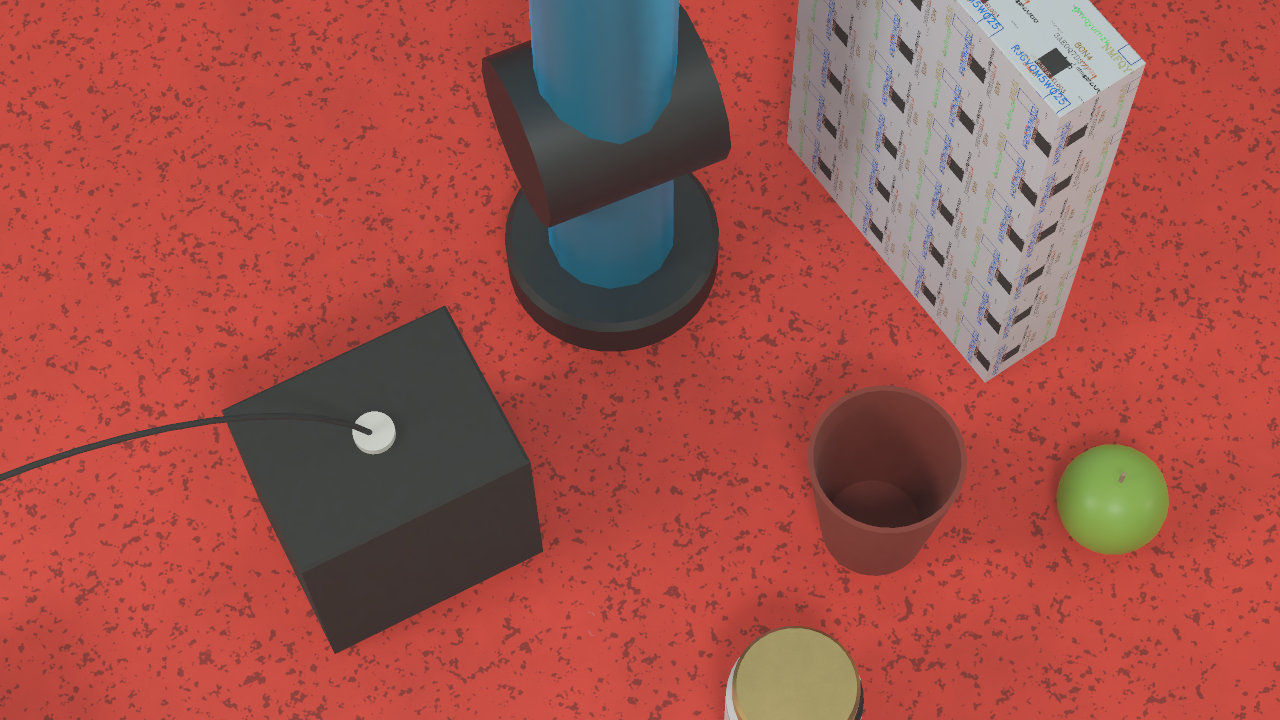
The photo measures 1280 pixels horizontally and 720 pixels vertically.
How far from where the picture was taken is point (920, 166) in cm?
134.1

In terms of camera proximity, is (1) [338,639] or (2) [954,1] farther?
(1) [338,639]

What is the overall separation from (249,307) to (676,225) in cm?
25.7

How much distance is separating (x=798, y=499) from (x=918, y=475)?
73 mm

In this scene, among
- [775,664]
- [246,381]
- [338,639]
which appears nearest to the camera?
[775,664]

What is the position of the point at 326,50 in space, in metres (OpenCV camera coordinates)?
(-0.194, -0.192, 1.537)

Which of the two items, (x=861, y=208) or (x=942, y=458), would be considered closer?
(x=942, y=458)

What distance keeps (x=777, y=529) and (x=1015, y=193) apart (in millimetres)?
261

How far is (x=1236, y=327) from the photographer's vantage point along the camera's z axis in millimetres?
1451

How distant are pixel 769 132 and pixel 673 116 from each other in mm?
242

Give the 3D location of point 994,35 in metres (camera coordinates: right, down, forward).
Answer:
(0.168, -0.154, 1.176)

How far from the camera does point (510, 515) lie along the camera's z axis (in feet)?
4.35

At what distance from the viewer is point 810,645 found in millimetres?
1271

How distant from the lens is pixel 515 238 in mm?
1442

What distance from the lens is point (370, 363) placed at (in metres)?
1.30

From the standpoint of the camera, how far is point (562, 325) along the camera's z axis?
56.24 inches

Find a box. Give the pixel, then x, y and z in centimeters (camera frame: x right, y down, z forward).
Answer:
(966,149), at (16.7, -10.8, 127.4)

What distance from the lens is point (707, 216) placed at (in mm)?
1446
